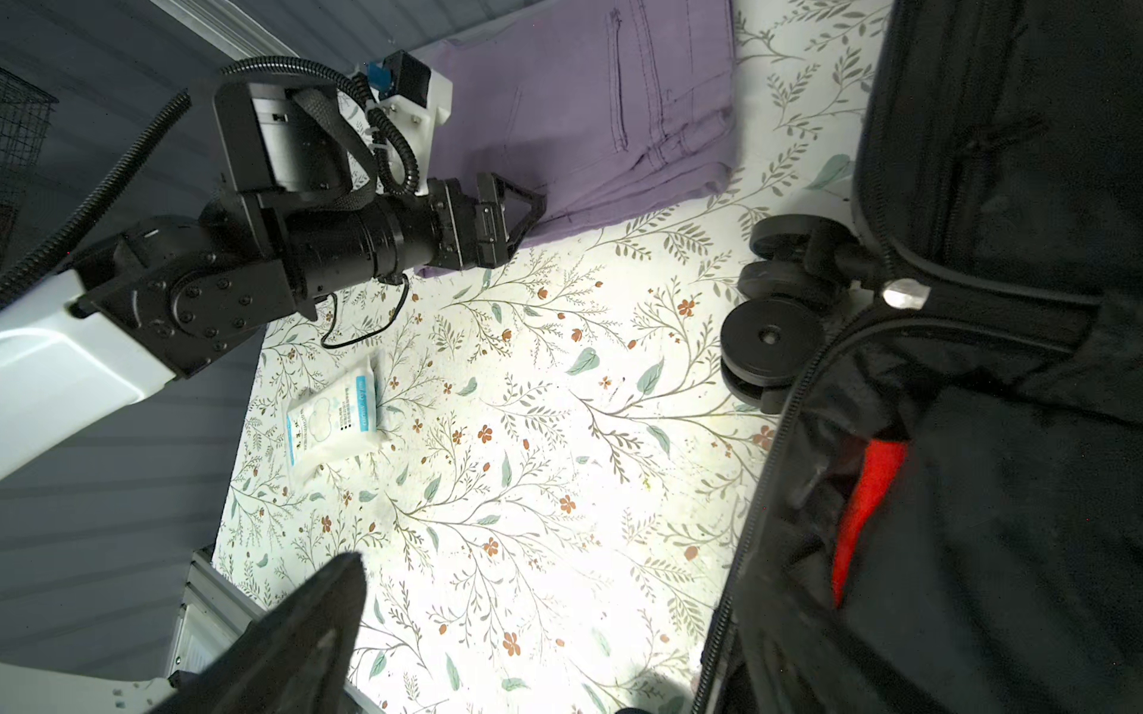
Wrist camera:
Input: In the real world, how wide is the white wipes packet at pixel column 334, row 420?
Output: approx. 3.2 inches
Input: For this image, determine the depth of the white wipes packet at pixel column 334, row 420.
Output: approx. 17.9 inches
